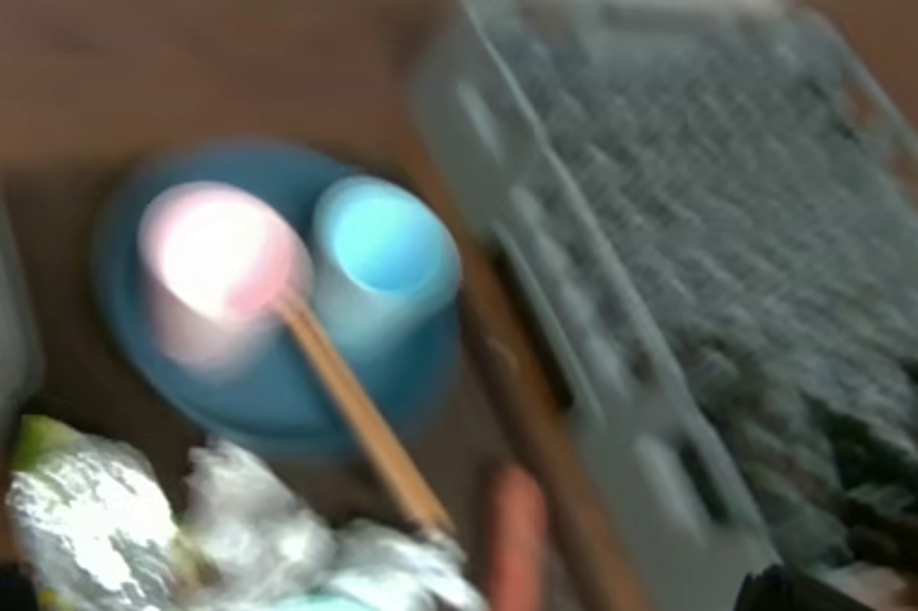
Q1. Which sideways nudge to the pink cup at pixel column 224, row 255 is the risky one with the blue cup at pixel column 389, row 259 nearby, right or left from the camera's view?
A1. Right

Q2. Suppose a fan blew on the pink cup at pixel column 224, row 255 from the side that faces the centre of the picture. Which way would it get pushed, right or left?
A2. Left

